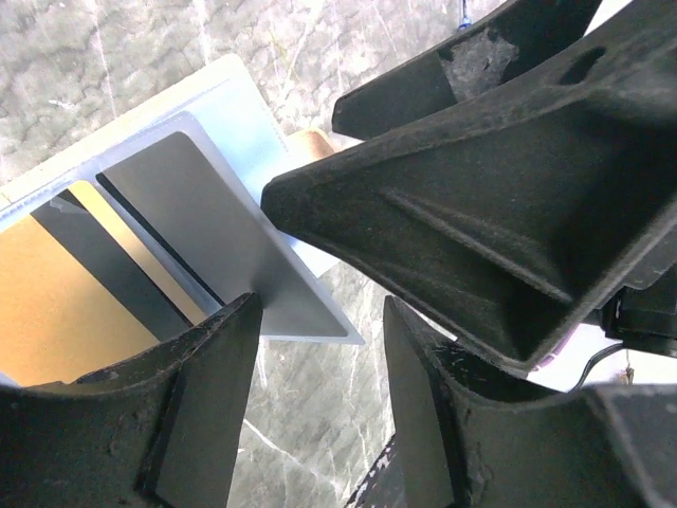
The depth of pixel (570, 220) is 0.085 meters.
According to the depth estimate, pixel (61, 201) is 0.125 meters from the camera.
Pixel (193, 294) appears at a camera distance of 0.157 meters.
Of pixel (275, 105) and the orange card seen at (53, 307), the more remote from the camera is pixel (275, 105).
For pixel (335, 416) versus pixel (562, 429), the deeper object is pixel (335, 416).
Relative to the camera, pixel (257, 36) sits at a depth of 0.181 meters.
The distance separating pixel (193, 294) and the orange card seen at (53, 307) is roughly 0.045 meters.
